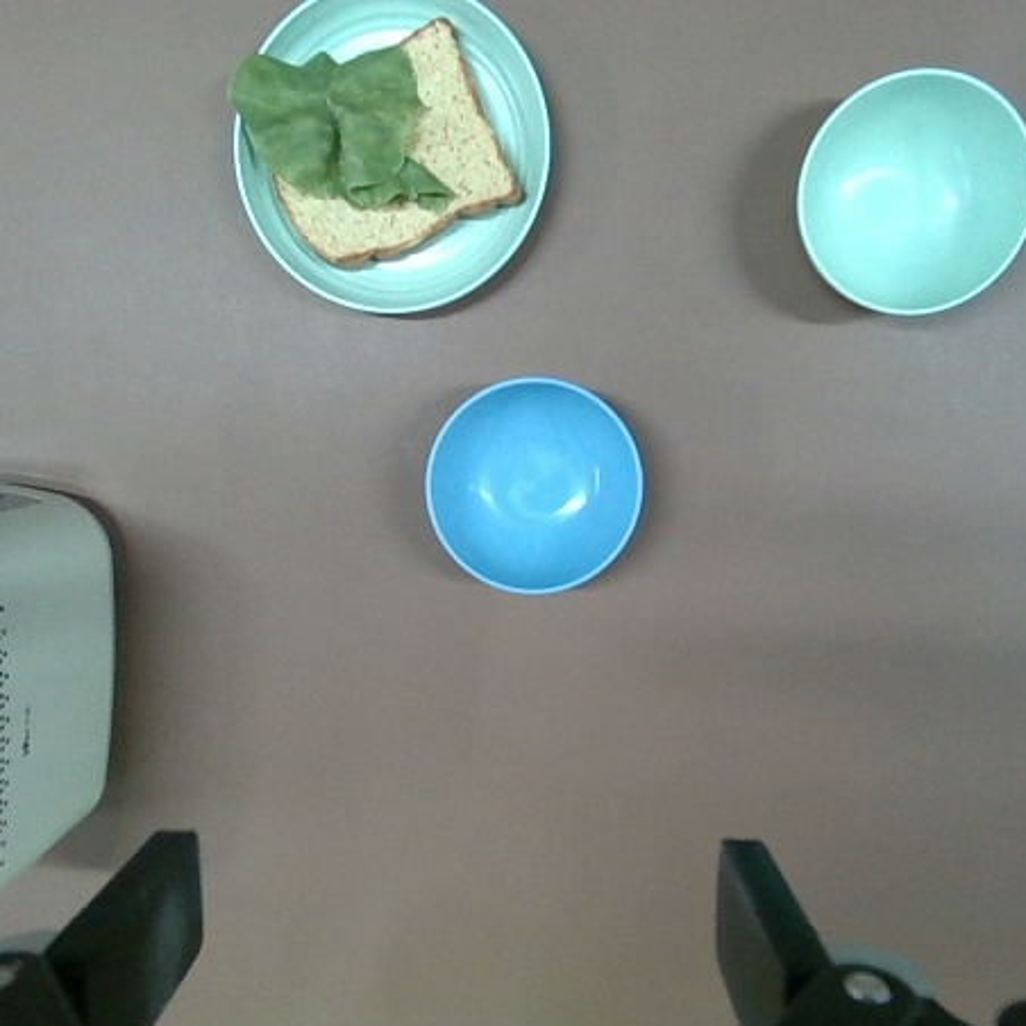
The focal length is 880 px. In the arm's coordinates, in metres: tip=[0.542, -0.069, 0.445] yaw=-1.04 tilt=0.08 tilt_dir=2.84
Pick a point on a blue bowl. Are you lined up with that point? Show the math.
Blue bowl: pixel (536, 477)
Spot straight below the gripper: (540, 556)
Offset right in the picture ~ -0.002 m
Offset up in the picture ~ 0.051 m
Picture right, in the arm's axes = (cos(yaw), sin(yaw)) = (cos(-1.04), sin(-1.04)) = (0.506, -0.862)
Picture up, in the arm's axes = (-sin(yaw), cos(yaw)) = (0.862, 0.506)
Move = offset right * picture right + offset up * picture up = -0.002 * (0.506, -0.862) + 0.051 * (0.862, 0.506) = (0.043, 0.028) m
New position = tip + move = (0.542, -0.069) + (0.043, 0.028) = (0.585, -0.041) m
Distance to move = sqrt(0.043**2 + 0.028**2) = 0.051 m
Lined up (within 0.02 m)? 0.051 >= 0.02, so no
